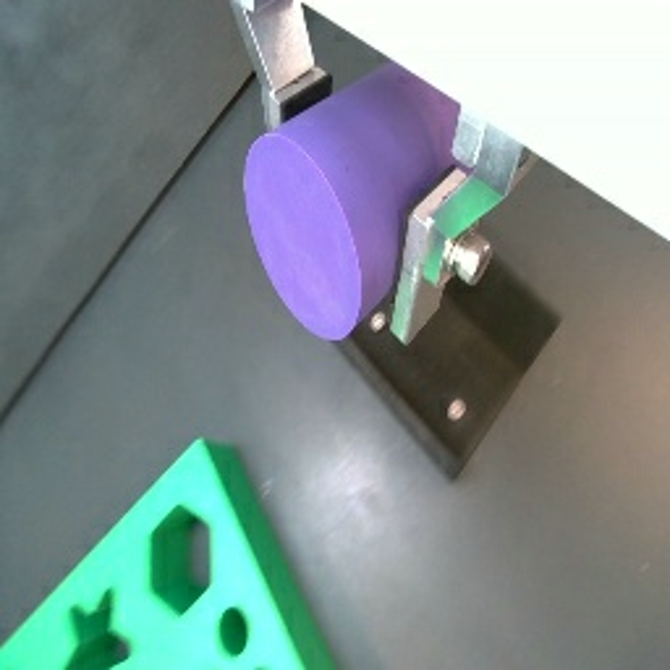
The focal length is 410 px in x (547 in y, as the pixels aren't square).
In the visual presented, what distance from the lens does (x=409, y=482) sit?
299 millimetres

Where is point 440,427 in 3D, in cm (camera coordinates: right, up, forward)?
(8.2, -4.8, 29.4)

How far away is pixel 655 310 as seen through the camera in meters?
0.282

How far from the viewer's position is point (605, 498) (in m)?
0.267

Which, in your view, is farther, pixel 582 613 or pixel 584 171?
pixel 582 613

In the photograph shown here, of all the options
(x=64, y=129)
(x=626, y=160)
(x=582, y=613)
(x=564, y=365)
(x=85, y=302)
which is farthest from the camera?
(x=85, y=302)

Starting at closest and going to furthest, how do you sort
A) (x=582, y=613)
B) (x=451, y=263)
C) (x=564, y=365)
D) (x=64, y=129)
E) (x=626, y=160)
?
(x=626, y=160)
(x=451, y=263)
(x=582, y=613)
(x=564, y=365)
(x=64, y=129)

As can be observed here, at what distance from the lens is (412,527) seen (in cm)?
29.2

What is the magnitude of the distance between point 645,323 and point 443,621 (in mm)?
208

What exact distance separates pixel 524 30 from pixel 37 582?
45.1cm

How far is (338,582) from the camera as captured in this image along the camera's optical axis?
297 mm

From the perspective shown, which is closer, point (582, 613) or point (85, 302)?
point (582, 613)

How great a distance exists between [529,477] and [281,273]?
22.3 centimetres

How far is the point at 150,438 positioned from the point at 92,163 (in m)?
0.196

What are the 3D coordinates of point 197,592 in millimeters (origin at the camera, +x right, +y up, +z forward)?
(-97, -143, 305)

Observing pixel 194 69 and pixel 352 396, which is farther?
pixel 194 69

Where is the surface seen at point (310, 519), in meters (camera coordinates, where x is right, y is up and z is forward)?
(-0.013, -0.103, 0.310)

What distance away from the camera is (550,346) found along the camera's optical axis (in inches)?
11.58

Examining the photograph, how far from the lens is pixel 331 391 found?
326 millimetres

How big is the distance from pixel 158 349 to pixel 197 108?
17.7 cm

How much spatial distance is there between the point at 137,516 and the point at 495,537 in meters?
0.251

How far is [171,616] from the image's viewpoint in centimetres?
27.0

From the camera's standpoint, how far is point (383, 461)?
1.004 feet
